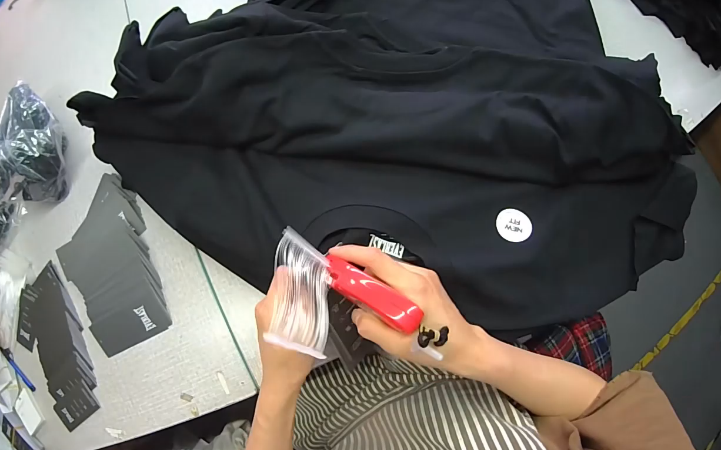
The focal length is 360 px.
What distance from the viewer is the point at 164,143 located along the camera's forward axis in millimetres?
380

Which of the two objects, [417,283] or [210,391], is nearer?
[417,283]

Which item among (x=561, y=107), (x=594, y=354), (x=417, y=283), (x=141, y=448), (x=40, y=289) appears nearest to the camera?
(x=417, y=283)

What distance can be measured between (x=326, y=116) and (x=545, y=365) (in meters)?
0.34

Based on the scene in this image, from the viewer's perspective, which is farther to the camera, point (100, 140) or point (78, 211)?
point (78, 211)

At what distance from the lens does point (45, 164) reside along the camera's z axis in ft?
1.31

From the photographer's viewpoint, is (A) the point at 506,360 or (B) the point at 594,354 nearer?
(A) the point at 506,360

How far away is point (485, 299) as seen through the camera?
0.34 meters

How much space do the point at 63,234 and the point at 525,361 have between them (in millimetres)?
683

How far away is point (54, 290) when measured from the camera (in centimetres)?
41.9

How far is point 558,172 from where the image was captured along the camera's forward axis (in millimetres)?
365

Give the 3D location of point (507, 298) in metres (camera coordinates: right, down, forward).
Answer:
(0.148, 0.071, 0.337)

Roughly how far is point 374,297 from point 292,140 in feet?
0.66

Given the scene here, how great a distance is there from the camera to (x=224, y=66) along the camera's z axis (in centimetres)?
34.7

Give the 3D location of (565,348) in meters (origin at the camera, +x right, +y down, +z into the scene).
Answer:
(0.422, 0.240, 0.619)

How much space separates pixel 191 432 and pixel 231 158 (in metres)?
1.24

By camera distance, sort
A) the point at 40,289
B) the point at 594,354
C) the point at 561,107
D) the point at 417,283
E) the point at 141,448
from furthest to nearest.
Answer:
the point at 141,448 → the point at 594,354 → the point at 40,289 → the point at 561,107 → the point at 417,283

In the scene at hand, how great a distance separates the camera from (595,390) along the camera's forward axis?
301mm

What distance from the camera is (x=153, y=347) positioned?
0.41 m

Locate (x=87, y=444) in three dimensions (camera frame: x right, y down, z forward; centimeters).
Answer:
(-42.6, 34.9, 37.2)

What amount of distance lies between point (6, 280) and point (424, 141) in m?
0.76

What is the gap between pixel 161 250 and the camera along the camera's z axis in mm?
436

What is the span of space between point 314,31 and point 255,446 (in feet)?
1.57
